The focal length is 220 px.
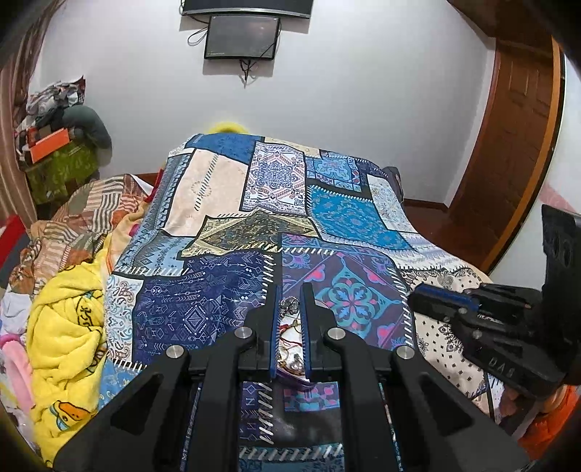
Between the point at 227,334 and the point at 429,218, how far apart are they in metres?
2.179

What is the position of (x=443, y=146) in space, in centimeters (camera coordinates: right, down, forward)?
(133.0, -76.0, 150.9)

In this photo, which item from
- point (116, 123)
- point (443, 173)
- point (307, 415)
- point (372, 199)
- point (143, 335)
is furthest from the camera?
point (443, 173)

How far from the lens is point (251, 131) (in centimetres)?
128.6

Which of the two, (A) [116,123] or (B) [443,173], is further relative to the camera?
(B) [443,173]

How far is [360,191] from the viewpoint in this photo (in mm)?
684

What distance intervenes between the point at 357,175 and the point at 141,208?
2.275ft

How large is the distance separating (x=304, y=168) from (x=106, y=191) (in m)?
0.794

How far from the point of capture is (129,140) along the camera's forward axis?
110.4 centimetres

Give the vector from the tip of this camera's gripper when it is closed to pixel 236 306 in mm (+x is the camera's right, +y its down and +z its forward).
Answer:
(-65, 51, 119)

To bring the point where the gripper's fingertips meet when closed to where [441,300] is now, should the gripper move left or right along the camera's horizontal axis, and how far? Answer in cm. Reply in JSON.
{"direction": "right", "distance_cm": 10.7}

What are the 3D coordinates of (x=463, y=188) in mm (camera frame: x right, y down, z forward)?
(1640, -429, 1641)

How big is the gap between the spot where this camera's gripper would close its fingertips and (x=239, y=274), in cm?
16.0

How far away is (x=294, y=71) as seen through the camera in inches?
42.04

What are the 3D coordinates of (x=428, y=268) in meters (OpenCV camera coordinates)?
(0.259, 0.066, 0.364)

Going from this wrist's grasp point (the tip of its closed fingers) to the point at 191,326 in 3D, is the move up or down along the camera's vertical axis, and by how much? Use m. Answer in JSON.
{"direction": "down", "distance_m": 0.071}

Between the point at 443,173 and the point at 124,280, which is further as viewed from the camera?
the point at 443,173

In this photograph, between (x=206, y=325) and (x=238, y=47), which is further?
(x=238, y=47)

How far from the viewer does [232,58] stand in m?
0.915

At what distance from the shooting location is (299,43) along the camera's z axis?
3.107 feet

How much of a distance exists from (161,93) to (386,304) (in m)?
1.499

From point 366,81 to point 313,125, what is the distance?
0.481m

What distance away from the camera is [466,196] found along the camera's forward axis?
1.605 m

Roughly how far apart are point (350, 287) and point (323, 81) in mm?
1314

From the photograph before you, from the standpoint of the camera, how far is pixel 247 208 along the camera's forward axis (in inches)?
20.51

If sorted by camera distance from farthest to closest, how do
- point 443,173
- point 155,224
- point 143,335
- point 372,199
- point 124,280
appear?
point 443,173 > point 372,199 > point 155,224 > point 124,280 > point 143,335

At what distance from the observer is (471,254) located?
1.498 meters
